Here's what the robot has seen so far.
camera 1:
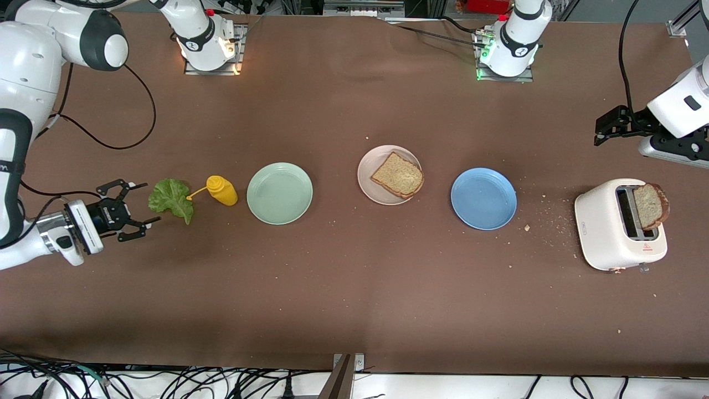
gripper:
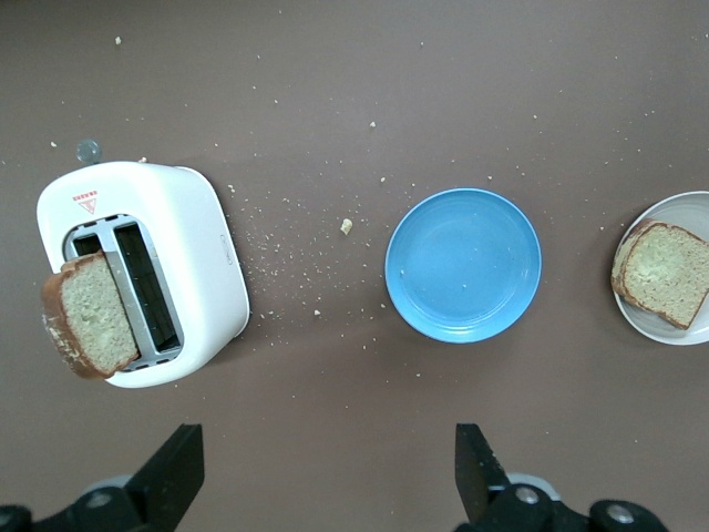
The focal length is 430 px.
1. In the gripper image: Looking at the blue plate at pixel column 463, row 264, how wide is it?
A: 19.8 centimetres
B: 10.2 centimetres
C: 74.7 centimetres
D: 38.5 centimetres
A
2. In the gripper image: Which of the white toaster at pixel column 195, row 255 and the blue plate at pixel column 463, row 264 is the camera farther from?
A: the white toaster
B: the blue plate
B
